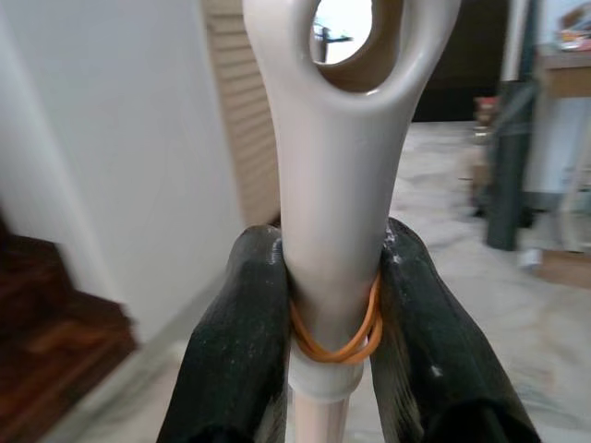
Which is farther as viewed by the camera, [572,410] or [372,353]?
[572,410]

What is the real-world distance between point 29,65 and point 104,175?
27.2 centimetres

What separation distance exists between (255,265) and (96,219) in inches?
38.64

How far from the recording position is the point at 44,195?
3.027 ft

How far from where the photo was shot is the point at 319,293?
7.6 centimetres

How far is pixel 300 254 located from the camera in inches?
2.85

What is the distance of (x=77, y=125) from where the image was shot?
34.42 inches

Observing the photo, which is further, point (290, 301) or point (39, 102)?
point (39, 102)

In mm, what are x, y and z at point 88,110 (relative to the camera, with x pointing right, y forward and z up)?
(-502, 891, 258)

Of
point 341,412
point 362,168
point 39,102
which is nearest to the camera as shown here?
point 362,168

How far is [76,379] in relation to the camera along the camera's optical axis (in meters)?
0.897

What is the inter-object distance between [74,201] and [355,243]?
97.6 cm

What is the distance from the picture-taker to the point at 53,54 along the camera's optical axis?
832 millimetres

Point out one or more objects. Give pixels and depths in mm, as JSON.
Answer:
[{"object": "short broom", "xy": [338, 138], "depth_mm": 59}]

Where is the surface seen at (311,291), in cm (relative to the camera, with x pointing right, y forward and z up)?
(0.2, 7.6, -1.4)

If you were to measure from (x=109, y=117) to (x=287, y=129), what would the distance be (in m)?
1.017

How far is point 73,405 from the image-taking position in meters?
0.899

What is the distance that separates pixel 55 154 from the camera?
33.26 inches
